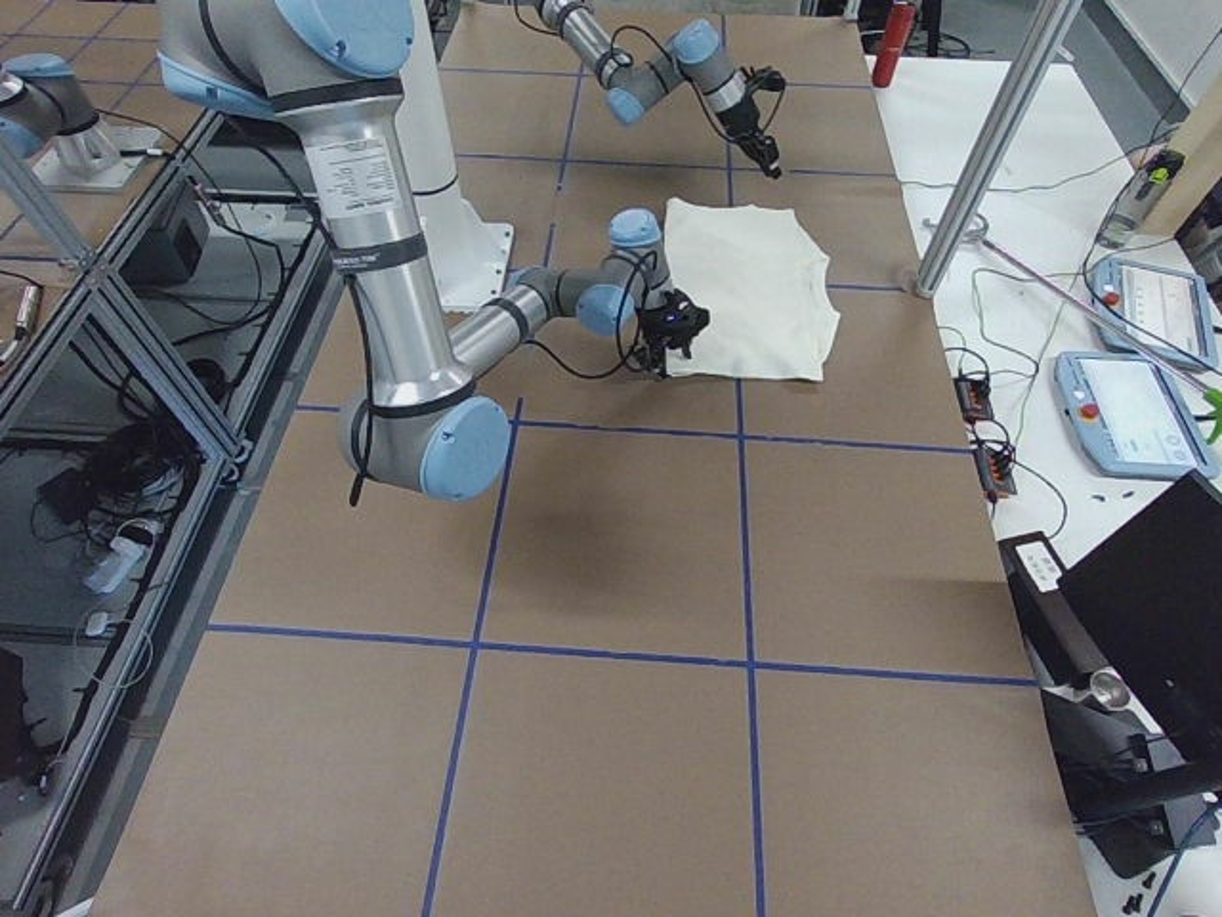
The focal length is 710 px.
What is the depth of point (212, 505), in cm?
209.4
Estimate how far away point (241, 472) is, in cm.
218.5
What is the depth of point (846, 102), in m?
1.88
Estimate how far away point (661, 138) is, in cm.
178.2
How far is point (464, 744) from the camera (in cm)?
95.2
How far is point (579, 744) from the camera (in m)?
0.95
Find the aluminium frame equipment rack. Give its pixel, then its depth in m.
(151, 384), 1.823 m
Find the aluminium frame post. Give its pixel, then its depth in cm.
(1045, 35), 101.7 cm
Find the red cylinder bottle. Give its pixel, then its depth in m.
(898, 31), 1.985 m
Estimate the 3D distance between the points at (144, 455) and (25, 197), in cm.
86.9
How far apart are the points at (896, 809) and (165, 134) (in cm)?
217.2
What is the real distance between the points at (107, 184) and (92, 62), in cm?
68.6
